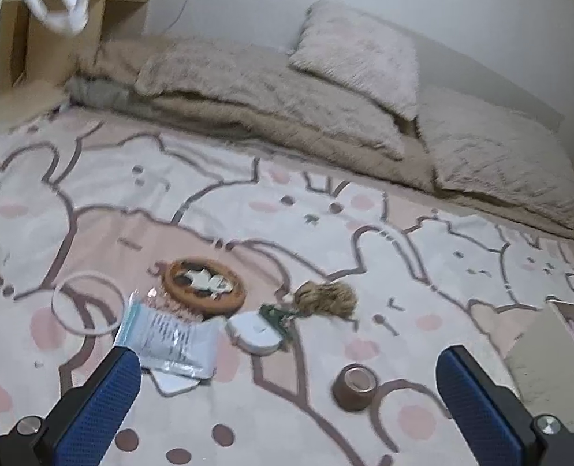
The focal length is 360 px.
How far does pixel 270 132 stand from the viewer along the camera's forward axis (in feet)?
2.577

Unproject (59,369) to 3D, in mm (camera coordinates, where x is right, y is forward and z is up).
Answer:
(-197, 244, -116)

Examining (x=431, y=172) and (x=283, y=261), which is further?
(x=431, y=172)

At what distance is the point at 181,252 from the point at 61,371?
0.224 meters

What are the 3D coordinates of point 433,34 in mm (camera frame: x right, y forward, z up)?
(518, 1044, 712)

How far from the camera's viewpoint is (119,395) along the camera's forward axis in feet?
0.293

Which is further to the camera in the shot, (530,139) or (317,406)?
(530,139)

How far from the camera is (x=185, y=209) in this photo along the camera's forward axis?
1.695 feet

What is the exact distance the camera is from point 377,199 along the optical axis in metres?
0.709

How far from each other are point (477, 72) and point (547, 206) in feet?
1.863

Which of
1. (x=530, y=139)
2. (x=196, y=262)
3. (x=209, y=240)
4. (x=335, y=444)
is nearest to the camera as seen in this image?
(x=335, y=444)

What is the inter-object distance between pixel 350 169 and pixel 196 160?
0.373m

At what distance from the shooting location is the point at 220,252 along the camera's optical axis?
0.464m

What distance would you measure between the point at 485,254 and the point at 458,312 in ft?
0.830

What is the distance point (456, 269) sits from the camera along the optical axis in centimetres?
57.8

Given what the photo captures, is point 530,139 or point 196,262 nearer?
point 196,262

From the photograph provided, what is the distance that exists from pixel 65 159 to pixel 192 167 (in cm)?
23.3

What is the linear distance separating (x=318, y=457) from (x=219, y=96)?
71.4 centimetres

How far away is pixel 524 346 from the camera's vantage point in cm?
38.7

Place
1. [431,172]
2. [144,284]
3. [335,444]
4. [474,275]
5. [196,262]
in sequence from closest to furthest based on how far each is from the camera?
[335,444] → [144,284] → [196,262] → [474,275] → [431,172]

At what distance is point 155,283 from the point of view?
1.232 ft

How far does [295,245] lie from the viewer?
0.527m

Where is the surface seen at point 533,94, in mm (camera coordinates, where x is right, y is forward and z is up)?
(1026, 1136, 588)
